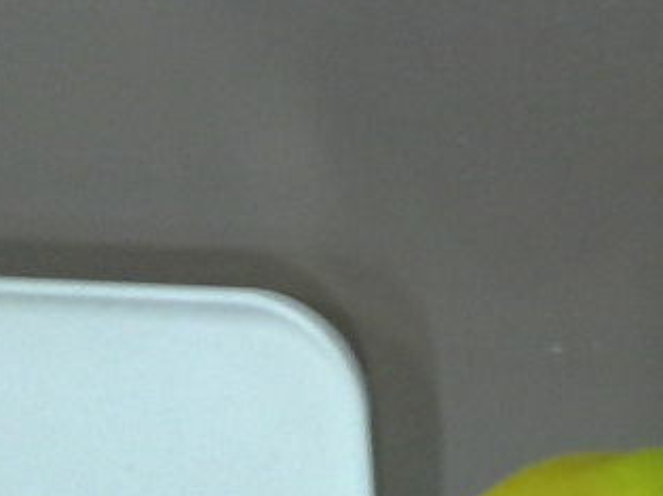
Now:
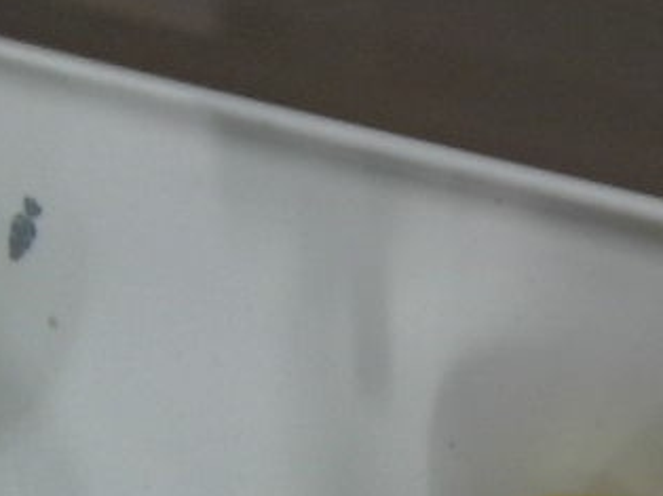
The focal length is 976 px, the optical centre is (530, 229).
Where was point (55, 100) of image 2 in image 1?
out of view
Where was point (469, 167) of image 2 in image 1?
[84, 285]
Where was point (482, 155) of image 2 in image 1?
[95, 275]
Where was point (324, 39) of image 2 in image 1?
out of view
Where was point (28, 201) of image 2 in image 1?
out of view
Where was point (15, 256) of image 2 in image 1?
out of view
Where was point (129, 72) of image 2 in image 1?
out of view
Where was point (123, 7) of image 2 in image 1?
out of view
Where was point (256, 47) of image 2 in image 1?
out of view
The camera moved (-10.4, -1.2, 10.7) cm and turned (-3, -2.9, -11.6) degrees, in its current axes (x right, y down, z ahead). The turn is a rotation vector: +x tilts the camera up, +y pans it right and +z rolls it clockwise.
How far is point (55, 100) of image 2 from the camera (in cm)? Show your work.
In image 1: out of view, so can't triangulate
Depth by eye ≈ 21.4 cm
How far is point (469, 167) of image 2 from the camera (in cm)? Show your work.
In image 1: (84, 285)
Lens distortion: small
With the camera's turn undone = (84, 285) rotated by (3, 2.9, 11.6) degrees = (145, 150)
Shift in x = 145 − 469 = -324 px
Pixels from centre = 145 − 530 = -385 px
Depth = (focal length × move right − pixels from centre × move ahead) / shift = (976 × (-10.4) − (-385) × 10.7) / (-324) = (-10150.4 − (-4119.5)) / (-324) = -6030.9 / (-324) = 18.6 cm
